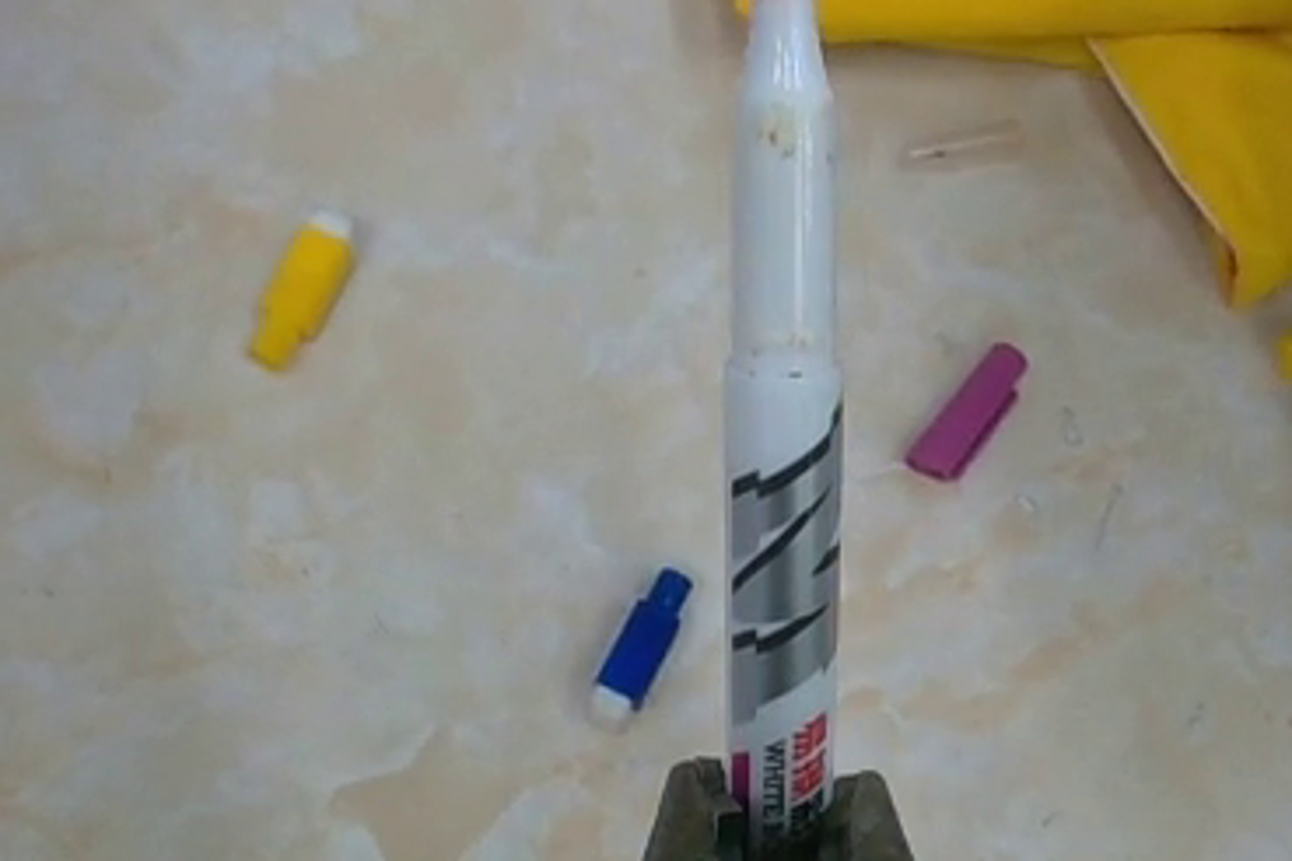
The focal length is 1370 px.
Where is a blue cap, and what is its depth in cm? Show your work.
Location: (649, 631)
Edges: (617, 695), (680, 570)
Span in pixels = √((680 - 617)² + (695 - 570)²) = 140 px
Actual span ≈ 3.4 cm
Distance from the camera = focal length · actual span / span in pixels = 1370 · 3.4 / 140 = 33.3 cm
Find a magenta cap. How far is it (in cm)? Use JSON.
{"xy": [985, 400], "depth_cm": 34.7}
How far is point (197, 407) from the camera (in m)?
0.33
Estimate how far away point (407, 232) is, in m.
0.34
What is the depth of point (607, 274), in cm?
35.0
